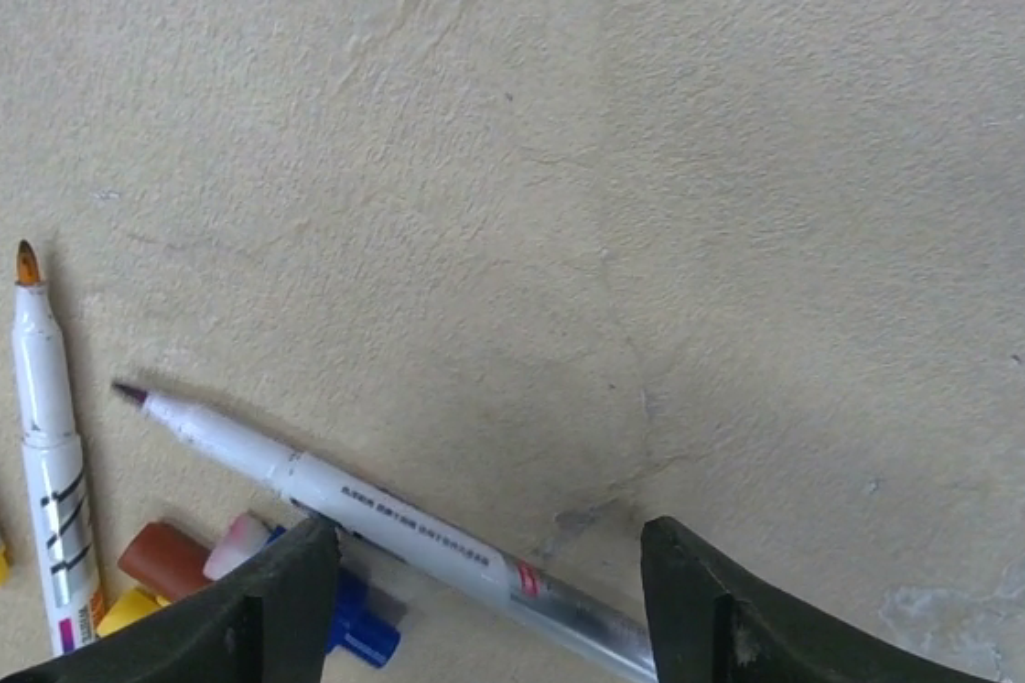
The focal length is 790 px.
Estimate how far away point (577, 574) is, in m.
0.159
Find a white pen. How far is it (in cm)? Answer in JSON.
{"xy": [52, 444], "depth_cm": 14.4}
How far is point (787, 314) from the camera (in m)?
0.137
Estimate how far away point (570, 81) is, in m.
0.124
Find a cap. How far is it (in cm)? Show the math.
Pixel: (165, 557)
Edges: (150, 590), (188, 536)
Size in pixels = √((188 - 150)² + (590 - 536)²) = 66 px
Real size ≈ 1.2 cm
Depth = focal length · real size / size in pixels = 790 · 1.2 / 66 = 14.4 cm
